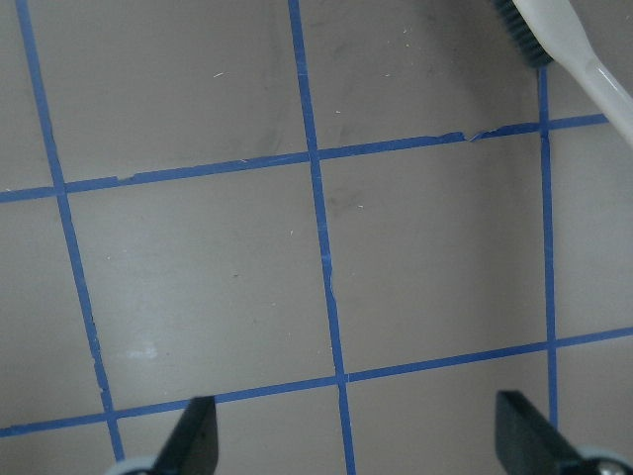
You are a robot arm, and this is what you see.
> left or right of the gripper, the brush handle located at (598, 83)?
right
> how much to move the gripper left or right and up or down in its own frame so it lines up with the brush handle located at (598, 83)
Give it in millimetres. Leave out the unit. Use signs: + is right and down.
231, -168
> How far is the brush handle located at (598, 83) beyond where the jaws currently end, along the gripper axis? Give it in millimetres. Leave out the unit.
260
